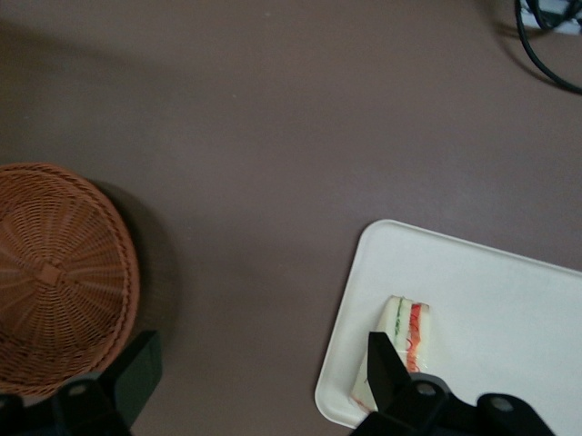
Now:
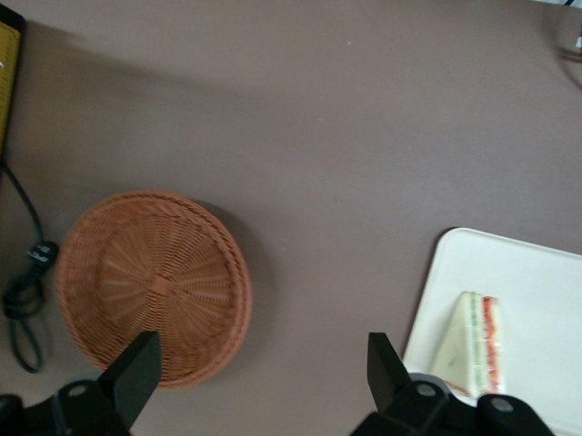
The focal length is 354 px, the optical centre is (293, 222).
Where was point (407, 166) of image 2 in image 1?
[328, 149]
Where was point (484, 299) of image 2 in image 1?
[413, 305]
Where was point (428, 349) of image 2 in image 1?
[350, 363]
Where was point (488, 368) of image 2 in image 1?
hidden
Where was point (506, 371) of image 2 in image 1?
hidden
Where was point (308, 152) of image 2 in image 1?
[220, 130]
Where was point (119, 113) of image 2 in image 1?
[21, 83]
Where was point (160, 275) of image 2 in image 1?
[50, 263]
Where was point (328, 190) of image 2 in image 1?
[240, 173]
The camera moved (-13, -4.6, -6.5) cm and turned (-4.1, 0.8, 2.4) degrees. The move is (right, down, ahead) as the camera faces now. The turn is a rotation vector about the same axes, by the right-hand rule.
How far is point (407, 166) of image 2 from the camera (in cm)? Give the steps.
Match in image 1: (328, 149)
Lens distortion: small
With the camera's turn undone = (328, 149) rotated by (4.1, -0.8, -2.4) degrees = (320, 121)
Disparity in x = 320 - 407 = -87 px
Pixels from centre = 320 - 293 = 27 px
Depth = (focal length * move right - pixels from centre * move ahead) / disparity = (354 * (-13) - 27 * (-6.5)) / (-87) = (-4602 - (-175.5)) / (-87) = -4426.5 / (-87) = 50.9 cm
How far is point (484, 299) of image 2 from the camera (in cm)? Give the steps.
Match in image 1: (413, 305)
Lens distortion: small
With the camera's turn undone = (413, 305) rotated by (4.1, -0.8, -2.4) degrees = (409, 273)
Disparity in x = 409 - 484 = -75 px
Pixels from centre = 409 - 293 = 116 px
Depth = (focal length * move right - pixels from centre * move ahead) / disparity = (354 * (-13) - 116 * (-6.5)) / (-75) = (-4602 - (-754)) / (-75) = -3848 / (-75) = 51.3 cm
